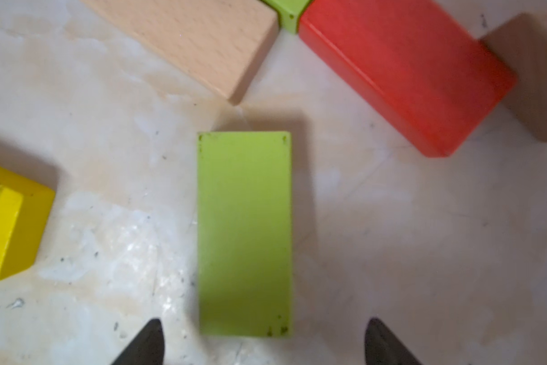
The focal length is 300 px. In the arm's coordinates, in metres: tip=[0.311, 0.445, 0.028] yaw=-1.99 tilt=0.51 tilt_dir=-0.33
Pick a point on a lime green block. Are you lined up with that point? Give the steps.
Lime green block: at (243, 162)
Where the gripper would land: (260, 340)
Offset right in the picture: about -0.006 m
Offset up in the picture: about 0.052 m
Picture right, in the arm's axes = (cos(yaw), sin(yaw)) = (cos(-1.99), sin(-1.99)) = (-0.407, -0.913)
Picture up, in the arm's axes = (-sin(yaw), cos(yaw)) = (0.913, -0.407)
Move = offset right * picture right + offset up * picture up = -0.006 * (-0.407, -0.913) + 0.052 * (0.913, -0.407) = (0.050, -0.016) m
Target = tip + move = (0.311, 0.445) + (0.050, -0.016) = (0.361, 0.429) m
Distance to move = sqrt(0.050^2 + (-0.016)^2) = 0.052 m
Lined up (within 0.02 m)? 0.052 >= 0.02, so no
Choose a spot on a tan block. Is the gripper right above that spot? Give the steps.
Tan block: at (210, 28)
Where the gripper would land: (260, 340)
Offset right in the picture: about -0.017 m
Offset up in the picture: about 0.092 m
Picture right, in the arm's axes = (cos(yaw), sin(yaw)) = (cos(-1.99), sin(-1.99)) = (-0.407, -0.913)
Picture up, in the arm's axes = (-sin(yaw), cos(yaw)) = (0.913, -0.407)
Move = offset right * picture right + offset up * picture up = -0.017 * (-0.407, -0.913) + 0.092 * (0.913, -0.407) = (0.091, -0.022) m
Target = tip + move = (0.311, 0.445) + (0.091, -0.022) = (0.402, 0.423) m
Distance to move = sqrt(0.091^2 + (-0.022)^2) = 0.094 m
Lined up (within 0.02 m)? 0.094 >= 0.02, so no
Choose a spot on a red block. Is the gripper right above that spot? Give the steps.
Red block: at (378, 30)
Where the gripper would land: (260, 340)
Offset right in the picture: about 0.036 m
Offset up in the picture: about 0.089 m
Picture right, in the arm's axes = (cos(yaw), sin(yaw)) = (cos(-1.99), sin(-1.99)) = (-0.407, -0.913)
Picture up, in the arm's axes = (-sin(yaw), cos(yaw)) = (0.913, -0.407)
Move = offset right * picture right + offset up * picture up = 0.036 * (-0.407, -0.913) + 0.089 * (0.913, -0.407) = (0.067, -0.069) m
Target = tip + move = (0.311, 0.445) + (0.067, -0.069) = (0.378, 0.376) m
Distance to move = sqrt(0.067^2 + (-0.069)^2) = 0.096 m
Lined up (within 0.02 m)? 0.096 >= 0.02, so no
